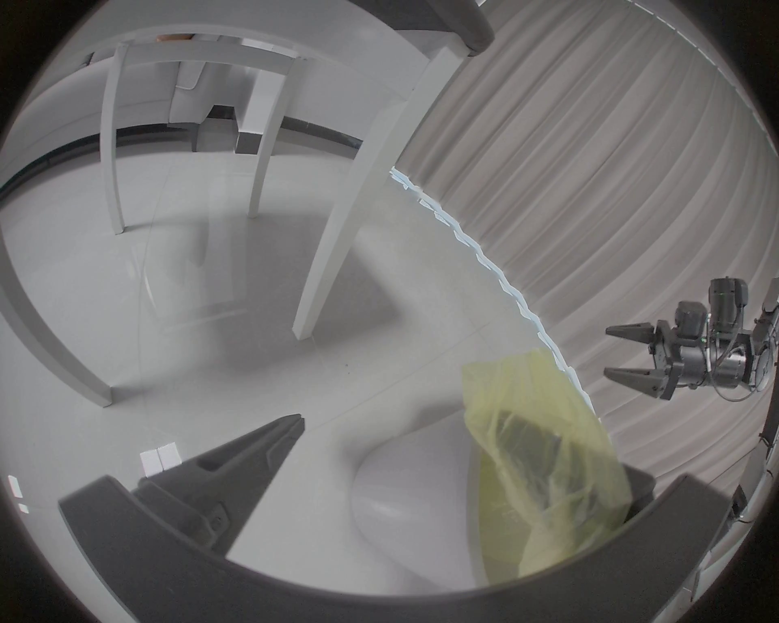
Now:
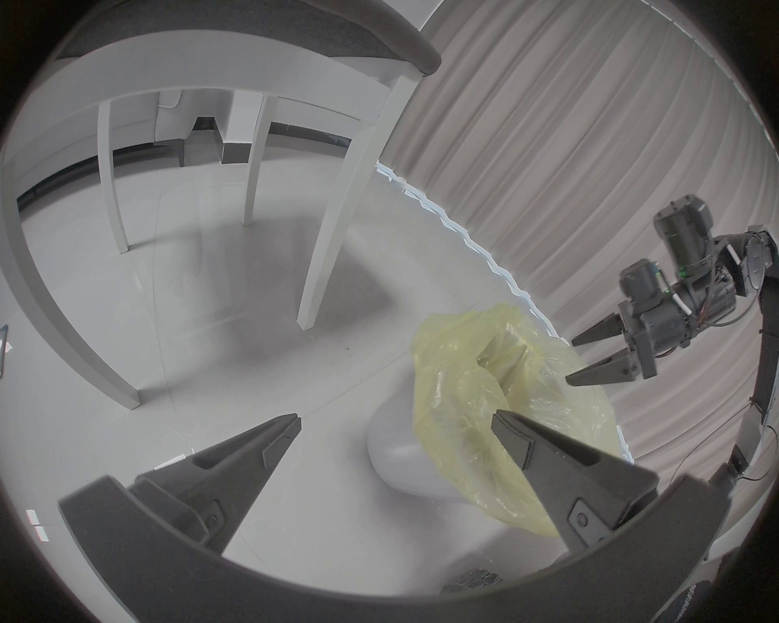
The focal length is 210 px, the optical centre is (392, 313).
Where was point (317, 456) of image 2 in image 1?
[302, 485]
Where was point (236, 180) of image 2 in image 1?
[246, 171]
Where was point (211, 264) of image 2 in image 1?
[207, 255]
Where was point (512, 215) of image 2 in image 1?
[527, 234]
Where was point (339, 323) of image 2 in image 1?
[340, 334]
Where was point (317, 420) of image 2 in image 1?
[306, 443]
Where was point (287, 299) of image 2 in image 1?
[285, 303]
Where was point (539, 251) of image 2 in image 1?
[552, 273]
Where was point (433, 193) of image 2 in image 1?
[449, 205]
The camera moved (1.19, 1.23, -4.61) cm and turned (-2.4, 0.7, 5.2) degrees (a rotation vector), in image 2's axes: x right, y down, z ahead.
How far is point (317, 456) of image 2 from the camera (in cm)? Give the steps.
In image 1: (302, 485)
Lens distortion: too large to triangulate
Depth ≈ 27.0 cm
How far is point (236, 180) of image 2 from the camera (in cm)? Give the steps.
In image 1: (246, 171)
Lens distortion: too large to triangulate
Depth ≈ 58.4 cm
